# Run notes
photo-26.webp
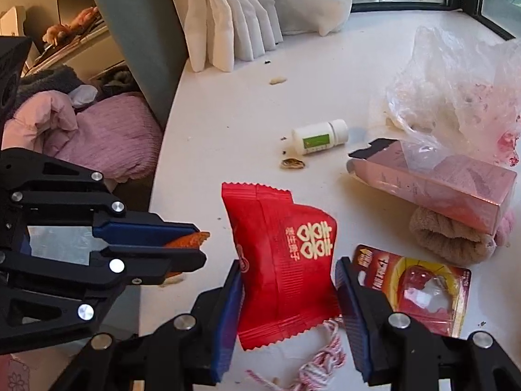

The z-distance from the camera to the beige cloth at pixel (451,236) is twenty-one centimetres.
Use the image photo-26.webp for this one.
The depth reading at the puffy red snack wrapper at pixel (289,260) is ten centimetres.
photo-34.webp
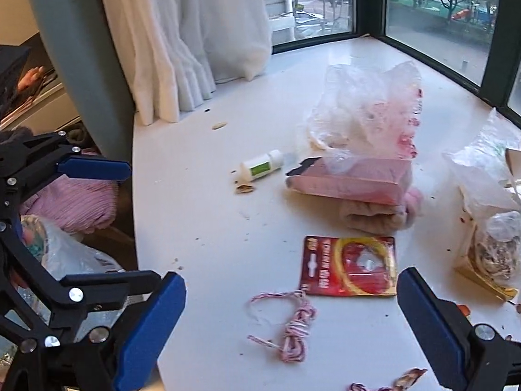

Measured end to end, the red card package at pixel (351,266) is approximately twelve centimetres.
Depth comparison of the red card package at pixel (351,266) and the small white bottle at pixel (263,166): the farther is the small white bottle.
